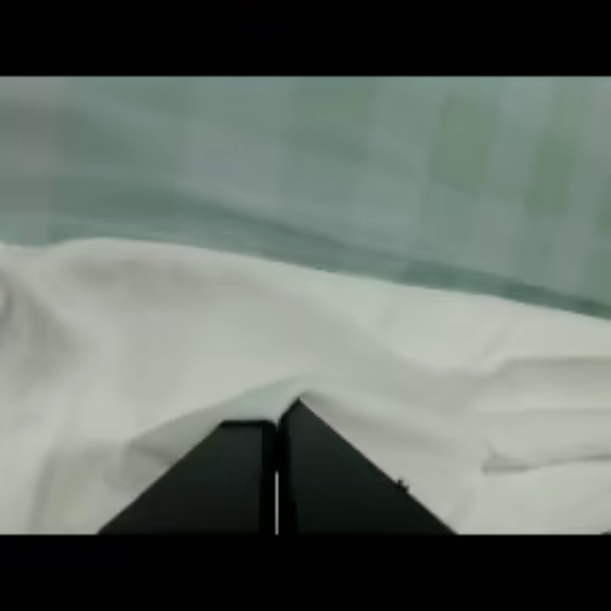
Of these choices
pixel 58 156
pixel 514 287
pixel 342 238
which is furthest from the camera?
pixel 514 287

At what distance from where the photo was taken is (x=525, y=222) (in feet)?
1.09

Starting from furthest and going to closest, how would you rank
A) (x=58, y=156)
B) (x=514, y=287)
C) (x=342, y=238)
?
(x=514, y=287)
(x=342, y=238)
(x=58, y=156)

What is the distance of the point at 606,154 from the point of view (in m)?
0.36

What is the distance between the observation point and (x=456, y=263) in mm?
307

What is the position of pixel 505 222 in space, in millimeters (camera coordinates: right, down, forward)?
(109, -46, 322)

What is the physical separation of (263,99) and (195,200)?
4.2 cm

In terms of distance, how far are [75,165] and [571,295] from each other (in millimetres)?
300

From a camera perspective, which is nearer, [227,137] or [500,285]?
[227,137]

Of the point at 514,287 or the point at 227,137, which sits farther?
the point at 514,287

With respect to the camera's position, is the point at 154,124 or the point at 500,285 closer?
the point at 154,124

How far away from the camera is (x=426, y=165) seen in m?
0.28

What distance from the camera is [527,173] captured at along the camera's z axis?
32.1 cm

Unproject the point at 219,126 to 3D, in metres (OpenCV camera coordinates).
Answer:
(-0.021, -0.061, 0.211)

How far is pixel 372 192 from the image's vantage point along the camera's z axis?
10.30 inches

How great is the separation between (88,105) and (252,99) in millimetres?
56

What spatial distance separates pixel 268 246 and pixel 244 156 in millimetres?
34

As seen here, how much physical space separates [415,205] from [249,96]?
0.10 m

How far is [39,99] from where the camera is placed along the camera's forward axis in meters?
0.18

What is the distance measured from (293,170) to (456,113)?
0.09 m

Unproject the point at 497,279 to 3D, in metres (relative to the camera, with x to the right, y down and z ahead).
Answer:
(0.108, -0.018, 0.331)

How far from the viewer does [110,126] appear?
190 mm

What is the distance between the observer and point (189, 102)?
0.20 meters
